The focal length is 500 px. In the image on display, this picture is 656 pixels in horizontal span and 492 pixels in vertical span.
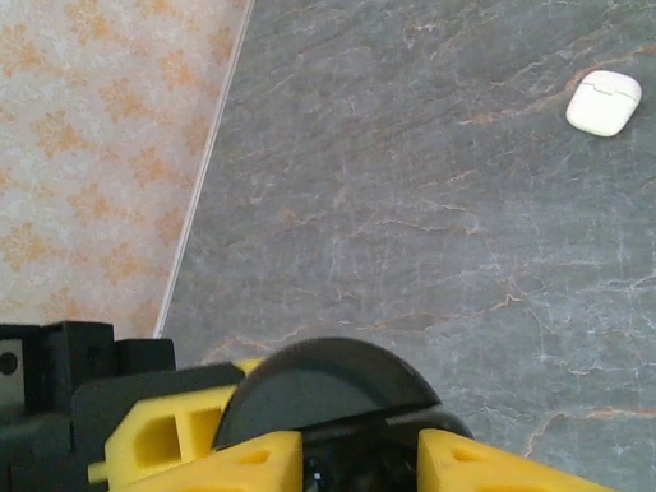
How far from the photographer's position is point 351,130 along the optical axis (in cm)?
53.6

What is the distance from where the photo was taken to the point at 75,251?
0.668 m

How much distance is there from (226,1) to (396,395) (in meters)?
0.800

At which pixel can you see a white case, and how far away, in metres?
[605,102], 0.358 metres

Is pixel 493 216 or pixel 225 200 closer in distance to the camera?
pixel 493 216

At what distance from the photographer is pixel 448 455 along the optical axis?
0.250 feet

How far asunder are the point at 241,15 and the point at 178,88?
13.7cm

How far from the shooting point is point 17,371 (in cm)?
13.6

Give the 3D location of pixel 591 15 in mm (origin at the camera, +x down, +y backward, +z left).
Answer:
(-188, -398, -215)

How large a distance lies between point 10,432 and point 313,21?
0.586 metres

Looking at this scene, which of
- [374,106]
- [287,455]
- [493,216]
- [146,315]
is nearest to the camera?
[287,455]

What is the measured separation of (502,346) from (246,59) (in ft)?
1.650

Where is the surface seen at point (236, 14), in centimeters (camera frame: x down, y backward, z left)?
(-35.3, -78.1, 13.8)

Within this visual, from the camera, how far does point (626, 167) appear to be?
0.358 metres

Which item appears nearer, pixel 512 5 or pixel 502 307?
pixel 502 307

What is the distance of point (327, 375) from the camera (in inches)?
3.54

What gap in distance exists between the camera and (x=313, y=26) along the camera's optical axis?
0.608m

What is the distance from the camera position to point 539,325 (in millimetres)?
374
